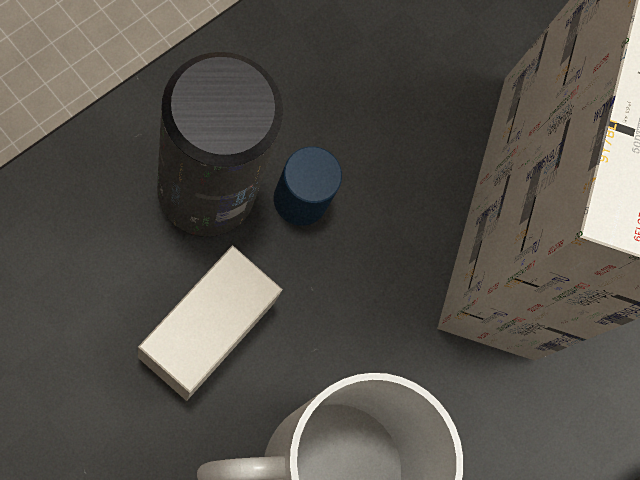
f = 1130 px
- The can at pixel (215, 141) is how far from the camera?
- 0.486 metres
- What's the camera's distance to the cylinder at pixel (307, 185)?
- 0.578 metres
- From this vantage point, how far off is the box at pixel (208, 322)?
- 0.561 metres
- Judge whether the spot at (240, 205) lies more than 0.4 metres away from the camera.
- Yep
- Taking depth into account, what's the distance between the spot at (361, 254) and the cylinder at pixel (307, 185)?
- 0.065 metres
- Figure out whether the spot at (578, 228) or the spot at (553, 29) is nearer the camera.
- The spot at (578, 228)
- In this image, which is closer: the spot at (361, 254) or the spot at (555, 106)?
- The spot at (555, 106)
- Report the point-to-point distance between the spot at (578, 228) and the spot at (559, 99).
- 0.112 metres
